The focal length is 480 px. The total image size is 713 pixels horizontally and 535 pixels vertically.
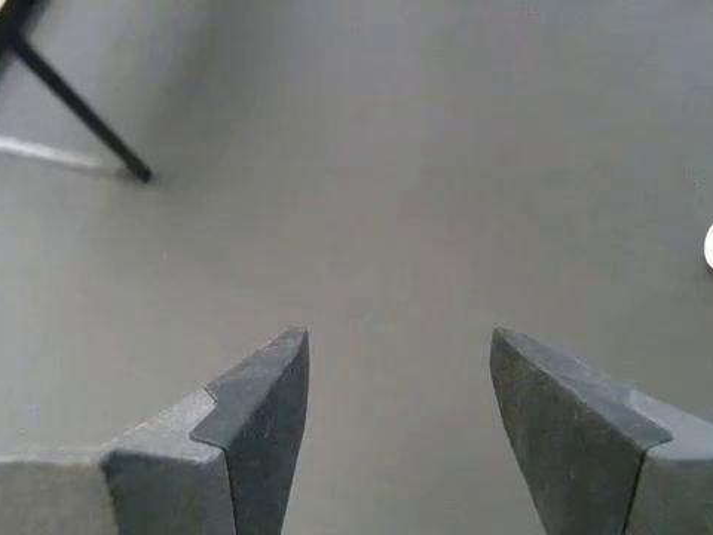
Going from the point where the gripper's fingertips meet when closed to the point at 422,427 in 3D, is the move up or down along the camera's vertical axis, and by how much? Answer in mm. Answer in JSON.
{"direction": "down", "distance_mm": 65}

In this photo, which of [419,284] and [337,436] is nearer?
[337,436]

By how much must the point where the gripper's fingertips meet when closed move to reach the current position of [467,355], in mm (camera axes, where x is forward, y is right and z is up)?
(158, 52, -29)

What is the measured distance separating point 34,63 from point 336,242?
188 millimetres

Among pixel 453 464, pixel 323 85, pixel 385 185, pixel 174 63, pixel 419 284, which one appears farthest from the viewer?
pixel 174 63

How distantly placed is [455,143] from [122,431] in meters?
0.274

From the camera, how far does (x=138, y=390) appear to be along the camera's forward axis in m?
0.288

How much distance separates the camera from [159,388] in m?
0.287

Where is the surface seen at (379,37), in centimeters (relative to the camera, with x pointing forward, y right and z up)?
(36.3, 1.7, 17.3)

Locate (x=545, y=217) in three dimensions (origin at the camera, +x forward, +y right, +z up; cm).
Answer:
(29.0, 11.4, 3.0)

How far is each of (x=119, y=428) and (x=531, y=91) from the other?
0.338 meters

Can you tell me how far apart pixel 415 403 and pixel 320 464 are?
6.1 cm

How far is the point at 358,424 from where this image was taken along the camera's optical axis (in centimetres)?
26.2

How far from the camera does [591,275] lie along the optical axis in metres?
0.273

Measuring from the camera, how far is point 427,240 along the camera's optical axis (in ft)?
0.973

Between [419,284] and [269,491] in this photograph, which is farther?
[419,284]

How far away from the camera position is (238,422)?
2.53 inches

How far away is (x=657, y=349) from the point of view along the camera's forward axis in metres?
0.253

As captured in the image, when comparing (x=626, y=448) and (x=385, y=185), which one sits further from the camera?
(x=385, y=185)

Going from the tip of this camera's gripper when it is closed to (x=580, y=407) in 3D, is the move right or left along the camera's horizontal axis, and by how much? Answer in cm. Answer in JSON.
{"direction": "right", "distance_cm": 2.4}

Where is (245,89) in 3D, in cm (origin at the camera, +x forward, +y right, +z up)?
(36.5, -8.4, 13.5)

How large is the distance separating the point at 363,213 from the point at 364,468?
153 millimetres

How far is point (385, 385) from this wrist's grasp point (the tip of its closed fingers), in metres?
0.165

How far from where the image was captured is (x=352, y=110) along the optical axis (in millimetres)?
342

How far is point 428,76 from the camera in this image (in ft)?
1.125

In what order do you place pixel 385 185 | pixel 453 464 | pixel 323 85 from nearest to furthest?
pixel 453 464, pixel 385 185, pixel 323 85

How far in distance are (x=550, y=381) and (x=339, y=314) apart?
213 millimetres
